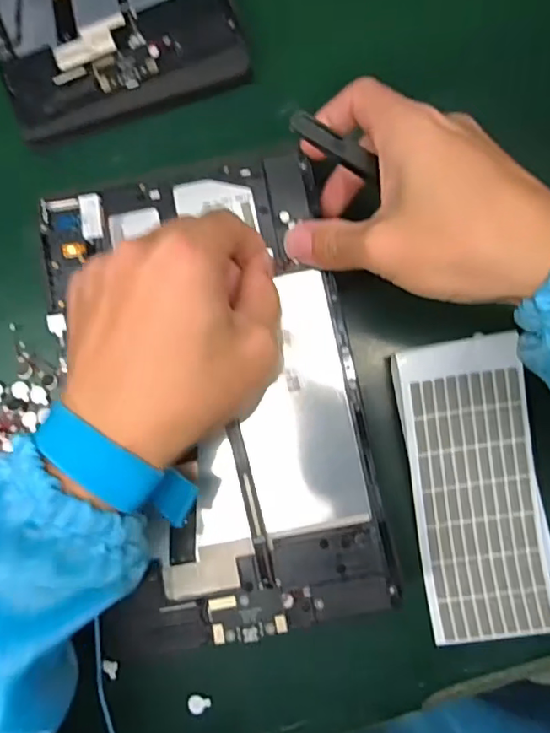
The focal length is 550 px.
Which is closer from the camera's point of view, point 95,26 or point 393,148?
point 393,148

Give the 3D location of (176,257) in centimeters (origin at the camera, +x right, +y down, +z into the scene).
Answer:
(-3.6, -4.1, 20.3)

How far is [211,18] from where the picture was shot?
1.093 feet

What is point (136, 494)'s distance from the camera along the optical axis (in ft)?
0.693

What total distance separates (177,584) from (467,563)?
165mm

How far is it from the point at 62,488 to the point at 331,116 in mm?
207

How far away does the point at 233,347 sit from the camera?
218 millimetres

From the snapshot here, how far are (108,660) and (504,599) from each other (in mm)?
230

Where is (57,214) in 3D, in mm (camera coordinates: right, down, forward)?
(-117, -83, 294)

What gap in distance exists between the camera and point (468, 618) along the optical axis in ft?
1.059

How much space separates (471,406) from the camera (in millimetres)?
315

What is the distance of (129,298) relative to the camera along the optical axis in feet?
0.686

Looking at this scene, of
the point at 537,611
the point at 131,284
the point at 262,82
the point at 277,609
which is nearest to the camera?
the point at 131,284

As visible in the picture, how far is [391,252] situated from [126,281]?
0.107 metres

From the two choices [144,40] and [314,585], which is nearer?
[314,585]

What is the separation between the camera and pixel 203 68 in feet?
1.108

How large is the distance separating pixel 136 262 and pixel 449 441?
203 mm

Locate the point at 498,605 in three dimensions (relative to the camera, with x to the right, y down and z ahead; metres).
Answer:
(0.126, 0.134, 0.322)

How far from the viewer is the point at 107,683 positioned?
0.332m

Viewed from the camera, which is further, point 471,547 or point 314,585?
point 471,547

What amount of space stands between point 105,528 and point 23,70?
0.299 metres

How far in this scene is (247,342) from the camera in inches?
8.75

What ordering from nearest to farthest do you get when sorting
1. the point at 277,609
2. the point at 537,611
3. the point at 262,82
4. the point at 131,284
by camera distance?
the point at 131,284, the point at 277,609, the point at 537,611, the point at 262,82
